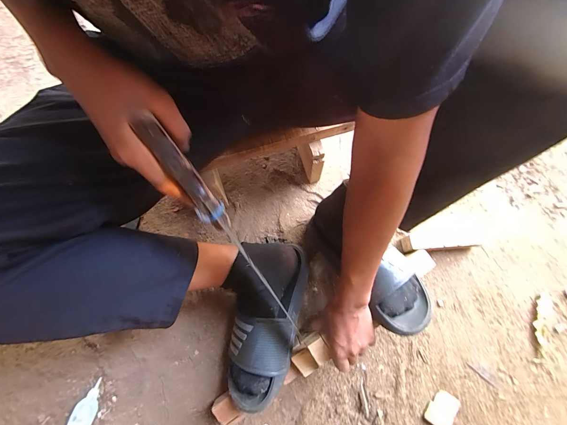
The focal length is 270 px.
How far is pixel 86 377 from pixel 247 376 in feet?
1.054

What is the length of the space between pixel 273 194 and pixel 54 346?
49.9 cm

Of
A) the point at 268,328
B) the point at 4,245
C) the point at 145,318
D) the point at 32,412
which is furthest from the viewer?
the point at 32,412

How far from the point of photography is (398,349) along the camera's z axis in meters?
0.496

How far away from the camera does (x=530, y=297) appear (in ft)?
1.726

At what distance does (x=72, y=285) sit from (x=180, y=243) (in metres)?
0.125

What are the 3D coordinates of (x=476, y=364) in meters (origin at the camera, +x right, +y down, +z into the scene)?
(0.354, 0.280, 0.487)

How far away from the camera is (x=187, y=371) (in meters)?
0.493

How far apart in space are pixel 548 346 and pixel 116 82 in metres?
0.777

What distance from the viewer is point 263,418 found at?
0.471 m

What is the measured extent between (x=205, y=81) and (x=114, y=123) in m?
0.195

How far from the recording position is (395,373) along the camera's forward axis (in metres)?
0.485

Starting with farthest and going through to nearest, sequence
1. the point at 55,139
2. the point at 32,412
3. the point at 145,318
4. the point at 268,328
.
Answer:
1. the point at 32,412
2. the point at 268,328
3. the point at 145,318
4. the point at 55,139

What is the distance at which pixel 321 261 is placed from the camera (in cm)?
53.1

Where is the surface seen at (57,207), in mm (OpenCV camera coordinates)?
(-231, -4, 283)

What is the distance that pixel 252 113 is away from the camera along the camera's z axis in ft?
1.342

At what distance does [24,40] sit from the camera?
0.750 meters

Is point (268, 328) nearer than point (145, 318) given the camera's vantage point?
No

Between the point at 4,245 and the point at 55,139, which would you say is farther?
the point at 55,139

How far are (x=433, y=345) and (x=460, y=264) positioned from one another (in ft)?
0.555

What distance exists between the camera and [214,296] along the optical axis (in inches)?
20.53

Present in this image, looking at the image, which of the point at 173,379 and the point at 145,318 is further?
the point at 173,379

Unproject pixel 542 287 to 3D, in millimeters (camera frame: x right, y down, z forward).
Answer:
(521, 152, 534)
